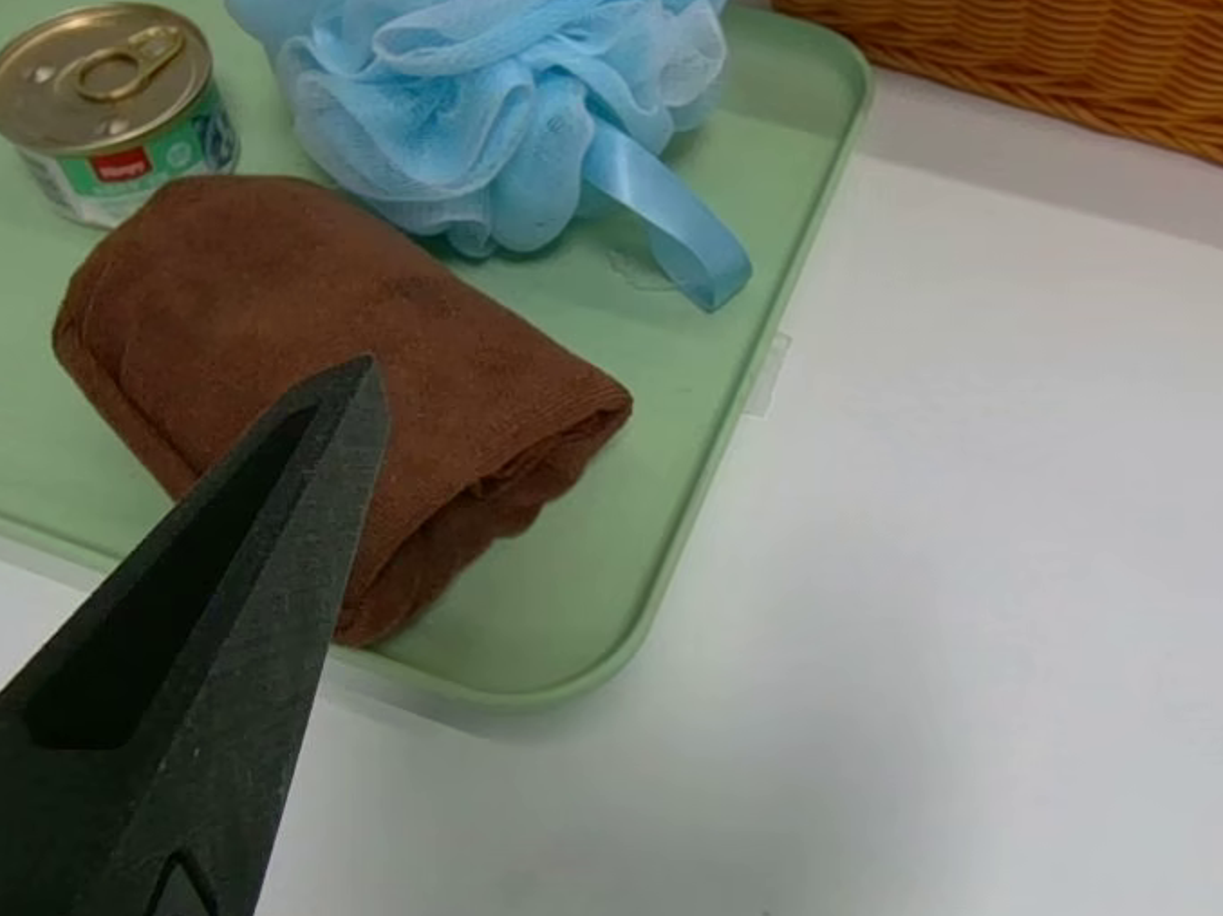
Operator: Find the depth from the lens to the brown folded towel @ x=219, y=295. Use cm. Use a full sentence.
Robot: Relative to the camera, the brown folded towel @ x=219, y=295 sits at a depth of 27.3 cm.
